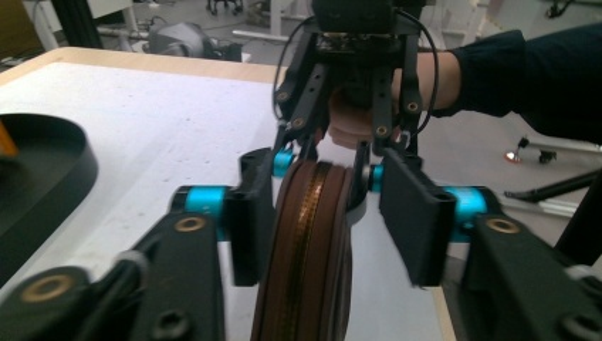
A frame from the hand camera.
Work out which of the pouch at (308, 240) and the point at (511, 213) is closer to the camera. pouch at (308, 240)
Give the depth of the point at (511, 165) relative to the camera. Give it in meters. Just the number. 1.443
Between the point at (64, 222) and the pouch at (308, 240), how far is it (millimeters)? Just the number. 234
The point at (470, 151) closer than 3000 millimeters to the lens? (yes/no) yes
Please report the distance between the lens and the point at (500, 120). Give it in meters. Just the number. 1.789
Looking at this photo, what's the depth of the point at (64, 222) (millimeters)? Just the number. 237
